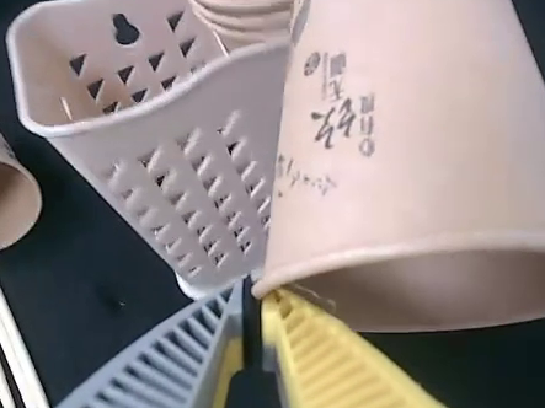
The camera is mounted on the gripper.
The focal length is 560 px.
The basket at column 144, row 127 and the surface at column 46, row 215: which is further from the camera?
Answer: the surface at column 46, row 215
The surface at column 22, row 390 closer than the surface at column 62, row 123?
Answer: no
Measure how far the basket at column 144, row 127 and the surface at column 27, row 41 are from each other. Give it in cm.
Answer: 7.0cm
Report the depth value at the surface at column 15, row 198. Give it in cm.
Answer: 37.6cm
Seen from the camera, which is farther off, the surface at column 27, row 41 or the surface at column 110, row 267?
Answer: the surface at column 110, row 267
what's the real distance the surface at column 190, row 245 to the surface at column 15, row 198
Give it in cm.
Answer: 16.7cm
